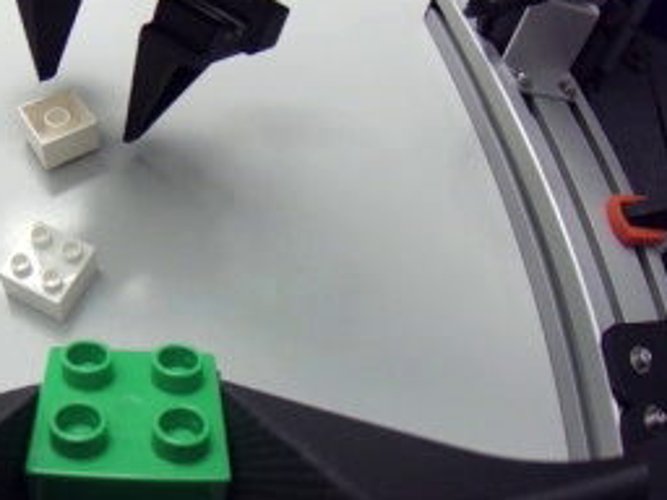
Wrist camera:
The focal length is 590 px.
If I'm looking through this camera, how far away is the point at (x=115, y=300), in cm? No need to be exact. 25 cm
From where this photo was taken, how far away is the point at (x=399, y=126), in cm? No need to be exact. 36 cm
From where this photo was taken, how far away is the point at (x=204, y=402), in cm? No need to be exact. 10 cm
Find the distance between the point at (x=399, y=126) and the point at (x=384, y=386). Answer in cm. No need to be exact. 16 cm
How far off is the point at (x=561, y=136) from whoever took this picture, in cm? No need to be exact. 34 cm
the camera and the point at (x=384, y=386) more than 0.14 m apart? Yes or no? yes
